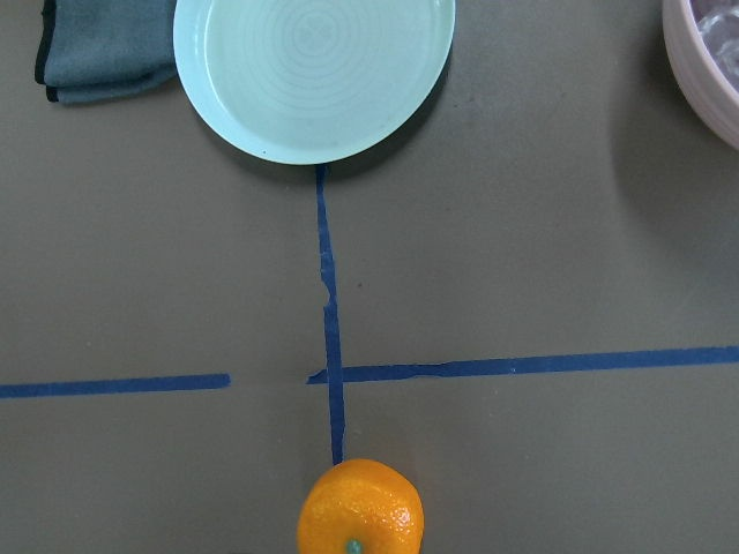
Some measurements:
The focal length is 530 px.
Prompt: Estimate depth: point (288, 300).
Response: around 358 mm

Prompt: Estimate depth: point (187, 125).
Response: around 375 mm

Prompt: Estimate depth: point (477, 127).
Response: around 343 mm

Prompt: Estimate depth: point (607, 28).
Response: around 332 mm

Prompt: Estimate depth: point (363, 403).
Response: around 348 mm

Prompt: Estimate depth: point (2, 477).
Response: around 389 mm

